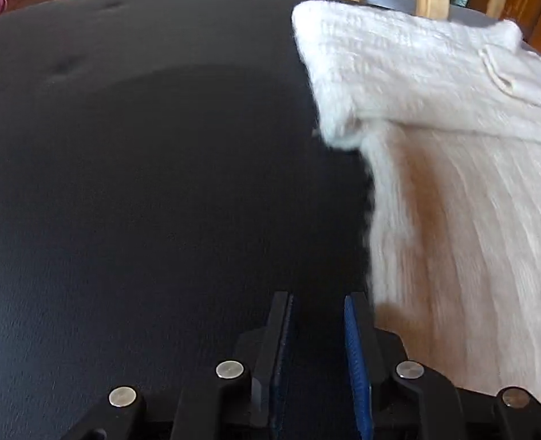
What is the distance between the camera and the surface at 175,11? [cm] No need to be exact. 30 cm.
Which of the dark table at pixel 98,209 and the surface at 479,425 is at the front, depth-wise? The surface at 479,425.
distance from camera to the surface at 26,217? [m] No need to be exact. 0.15 m.
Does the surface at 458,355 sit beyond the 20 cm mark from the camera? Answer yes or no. No.
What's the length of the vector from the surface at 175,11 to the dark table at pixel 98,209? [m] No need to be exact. 0.24 m.
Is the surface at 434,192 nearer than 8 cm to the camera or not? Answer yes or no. No.
